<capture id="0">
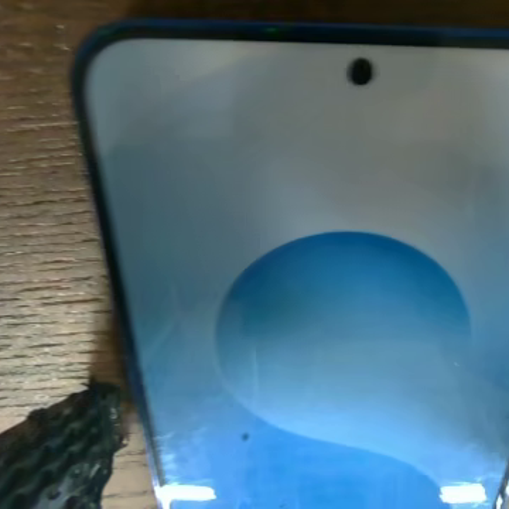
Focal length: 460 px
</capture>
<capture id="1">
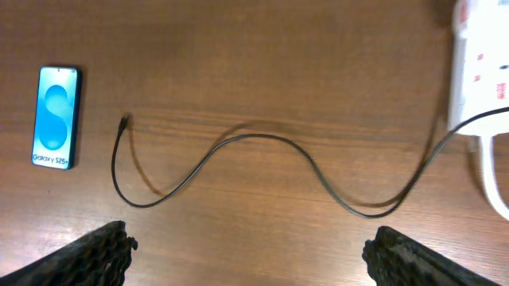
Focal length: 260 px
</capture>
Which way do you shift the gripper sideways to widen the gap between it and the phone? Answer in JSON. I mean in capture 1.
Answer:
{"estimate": "right"}
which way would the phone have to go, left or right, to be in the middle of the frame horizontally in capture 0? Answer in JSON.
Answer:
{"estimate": "left"}
